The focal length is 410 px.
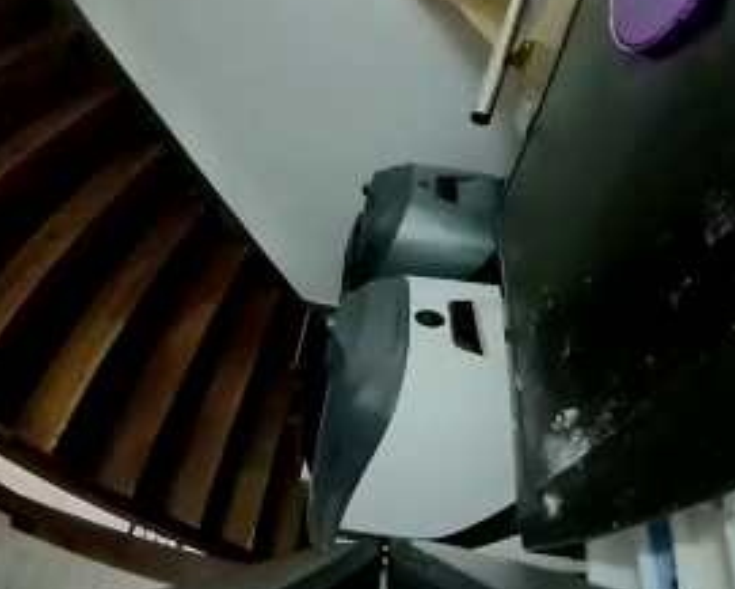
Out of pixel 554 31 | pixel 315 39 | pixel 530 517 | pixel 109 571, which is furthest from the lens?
pixel 109 571

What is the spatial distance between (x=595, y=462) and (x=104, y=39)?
187.3cm

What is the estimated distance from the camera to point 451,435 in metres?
0.550

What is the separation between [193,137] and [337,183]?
60.0 cm

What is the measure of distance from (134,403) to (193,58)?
121.0 cm

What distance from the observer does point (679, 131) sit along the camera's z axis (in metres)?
0.232

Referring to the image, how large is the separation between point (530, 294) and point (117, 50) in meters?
1.681

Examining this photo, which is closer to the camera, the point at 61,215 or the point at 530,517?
the point at 530,517

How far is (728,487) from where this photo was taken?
5.48 inches

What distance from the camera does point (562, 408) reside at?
317 mm

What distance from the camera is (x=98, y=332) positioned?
1.118 metres

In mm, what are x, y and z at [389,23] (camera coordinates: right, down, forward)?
(64, -897, 1249)

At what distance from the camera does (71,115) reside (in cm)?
114.8

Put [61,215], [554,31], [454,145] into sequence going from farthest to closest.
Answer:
[454,145]
[61,215]
[554,31]

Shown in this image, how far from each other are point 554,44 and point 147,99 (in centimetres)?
145.6

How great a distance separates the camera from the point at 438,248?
1130 mm

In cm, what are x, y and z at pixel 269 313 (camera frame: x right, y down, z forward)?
(-43.8, 8.1, 182.0)

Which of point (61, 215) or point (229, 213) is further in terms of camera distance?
point (229, 213)

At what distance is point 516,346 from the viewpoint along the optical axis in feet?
1.471

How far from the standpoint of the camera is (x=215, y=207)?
170.2cm

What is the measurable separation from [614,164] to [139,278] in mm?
1376

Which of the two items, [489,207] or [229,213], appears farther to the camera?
[229,213]

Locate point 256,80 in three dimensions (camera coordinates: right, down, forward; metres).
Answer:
(-0.400, -0.776, 1.399)
